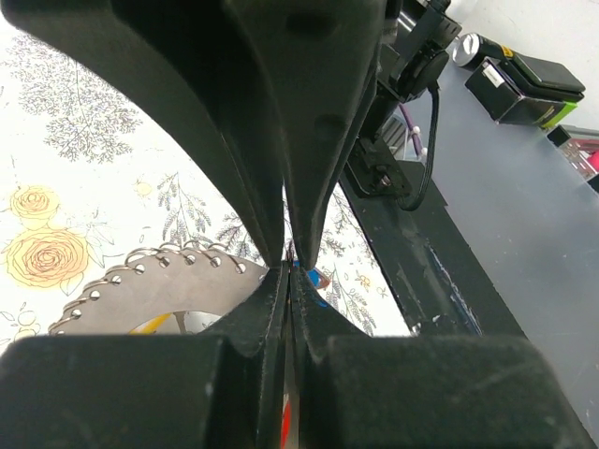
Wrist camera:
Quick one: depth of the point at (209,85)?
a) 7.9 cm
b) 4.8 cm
a)
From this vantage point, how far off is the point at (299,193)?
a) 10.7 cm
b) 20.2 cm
a)
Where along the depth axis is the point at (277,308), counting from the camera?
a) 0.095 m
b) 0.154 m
a)
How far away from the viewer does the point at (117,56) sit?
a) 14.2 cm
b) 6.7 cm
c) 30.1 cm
b)
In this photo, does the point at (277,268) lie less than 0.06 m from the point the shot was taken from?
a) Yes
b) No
b)
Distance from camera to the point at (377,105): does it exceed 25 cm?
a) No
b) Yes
b)
